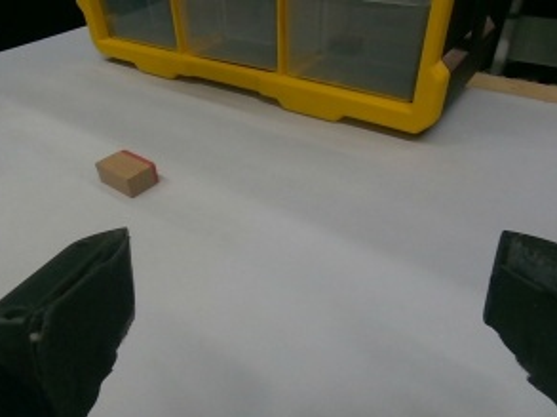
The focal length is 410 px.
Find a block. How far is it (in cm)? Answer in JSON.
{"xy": [126, 172], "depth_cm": 26.7}
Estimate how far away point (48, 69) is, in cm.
47.9
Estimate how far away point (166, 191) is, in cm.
27.5
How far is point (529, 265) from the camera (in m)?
0.077
